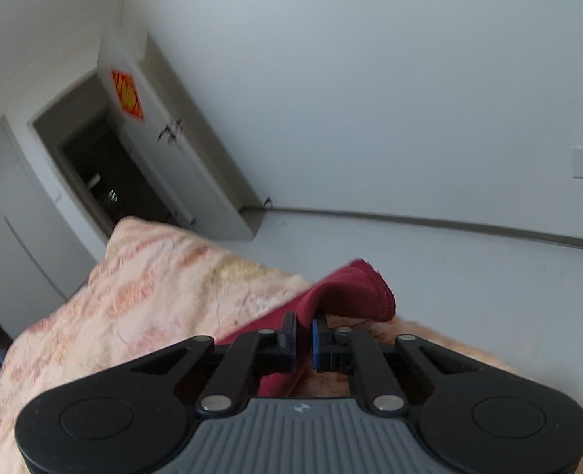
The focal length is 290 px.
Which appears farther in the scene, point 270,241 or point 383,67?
point 270,241

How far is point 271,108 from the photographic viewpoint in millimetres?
1509

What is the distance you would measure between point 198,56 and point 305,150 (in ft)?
3.11

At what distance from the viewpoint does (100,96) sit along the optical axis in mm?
2884

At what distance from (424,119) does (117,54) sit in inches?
79.86

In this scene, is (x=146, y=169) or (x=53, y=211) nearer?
(x=53, y=211)

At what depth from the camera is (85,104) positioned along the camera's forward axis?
2.67m

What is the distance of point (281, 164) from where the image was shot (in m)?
1.84

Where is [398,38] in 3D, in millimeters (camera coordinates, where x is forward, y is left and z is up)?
(749, -339, 650)

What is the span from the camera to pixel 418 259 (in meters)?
1.31

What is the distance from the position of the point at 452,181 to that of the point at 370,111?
0.44 metres

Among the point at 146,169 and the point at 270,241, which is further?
the point at 146,169

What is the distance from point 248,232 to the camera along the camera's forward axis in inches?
88.37

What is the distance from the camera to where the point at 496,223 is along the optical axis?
102.1 centimetres

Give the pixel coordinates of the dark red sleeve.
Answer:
(351,293)

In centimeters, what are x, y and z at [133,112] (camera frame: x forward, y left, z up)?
(200.1, 129.8, 102.4)

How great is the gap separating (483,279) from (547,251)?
0.33m

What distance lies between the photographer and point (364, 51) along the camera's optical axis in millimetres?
887
